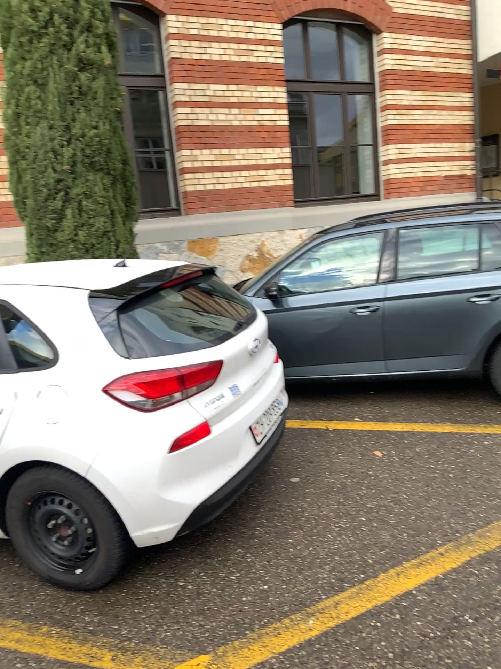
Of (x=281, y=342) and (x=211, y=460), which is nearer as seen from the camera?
(x=211, y=460)

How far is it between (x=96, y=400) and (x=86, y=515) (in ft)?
1.80

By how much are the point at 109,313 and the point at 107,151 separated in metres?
2.65

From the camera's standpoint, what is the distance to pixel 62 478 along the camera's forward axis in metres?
2.47

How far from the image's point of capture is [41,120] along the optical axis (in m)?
4.56

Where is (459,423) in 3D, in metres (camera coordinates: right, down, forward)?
(1.50, 0.69, 3.97)

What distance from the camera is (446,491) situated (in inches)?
121

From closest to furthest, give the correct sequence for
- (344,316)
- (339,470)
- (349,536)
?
(349,536) → (339,470) → (344,316)

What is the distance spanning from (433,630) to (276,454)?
1751 mm

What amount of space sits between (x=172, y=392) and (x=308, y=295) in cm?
257

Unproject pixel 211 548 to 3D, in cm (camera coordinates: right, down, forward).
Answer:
(-19, 110, 276)

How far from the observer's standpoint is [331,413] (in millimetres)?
4430

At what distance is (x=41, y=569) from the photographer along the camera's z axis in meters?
2.67

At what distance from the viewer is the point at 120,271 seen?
2.90m

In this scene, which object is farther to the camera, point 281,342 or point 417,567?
point 281,342

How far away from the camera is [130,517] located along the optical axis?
2.38m

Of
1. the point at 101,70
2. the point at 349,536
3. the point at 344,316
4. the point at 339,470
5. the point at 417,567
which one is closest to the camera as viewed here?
the point at 417,567

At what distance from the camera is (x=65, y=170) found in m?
4.63

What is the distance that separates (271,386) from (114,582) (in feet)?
4.09

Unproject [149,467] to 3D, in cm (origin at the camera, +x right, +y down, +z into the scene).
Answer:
(-42, 59, 234)

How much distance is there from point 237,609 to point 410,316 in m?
2.52

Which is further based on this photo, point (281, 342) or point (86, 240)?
point (86, 240)

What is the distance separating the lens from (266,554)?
268cm
